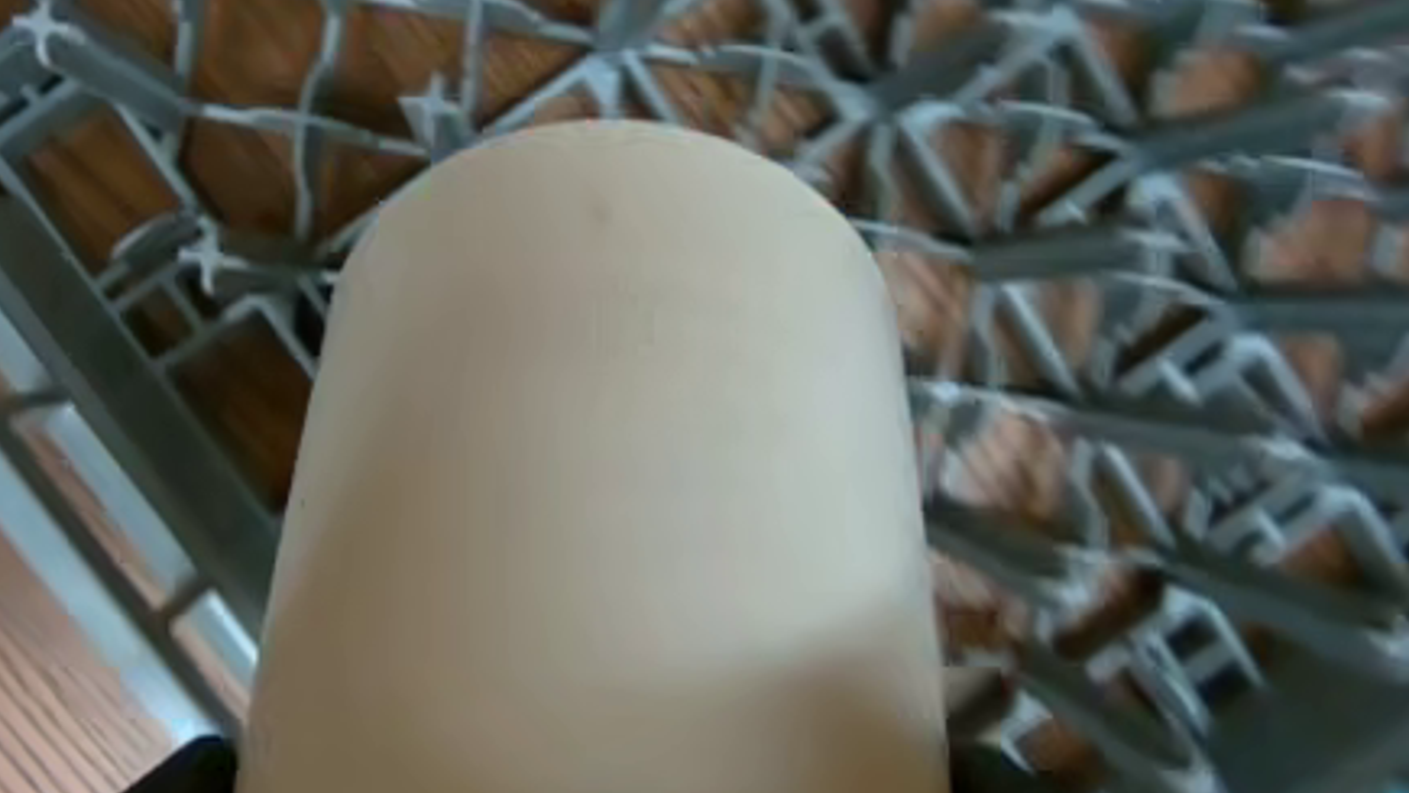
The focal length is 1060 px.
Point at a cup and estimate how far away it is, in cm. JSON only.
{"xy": [604, 555], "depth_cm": 7.8}
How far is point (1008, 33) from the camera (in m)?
0.278
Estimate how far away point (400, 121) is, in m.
0.276
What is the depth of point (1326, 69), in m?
0.283
